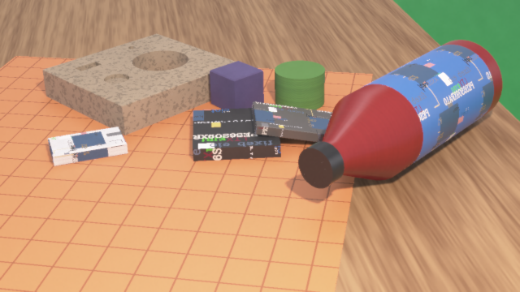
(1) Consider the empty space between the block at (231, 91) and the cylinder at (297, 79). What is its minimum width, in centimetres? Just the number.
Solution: 1.0
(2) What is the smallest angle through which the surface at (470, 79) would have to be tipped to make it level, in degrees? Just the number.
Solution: 52
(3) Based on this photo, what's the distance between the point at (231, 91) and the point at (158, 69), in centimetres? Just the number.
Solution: 11.8
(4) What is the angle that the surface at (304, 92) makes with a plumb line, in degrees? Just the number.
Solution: 0
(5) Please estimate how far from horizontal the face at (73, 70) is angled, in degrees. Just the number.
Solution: 2
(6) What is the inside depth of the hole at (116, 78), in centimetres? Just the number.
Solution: 0.4
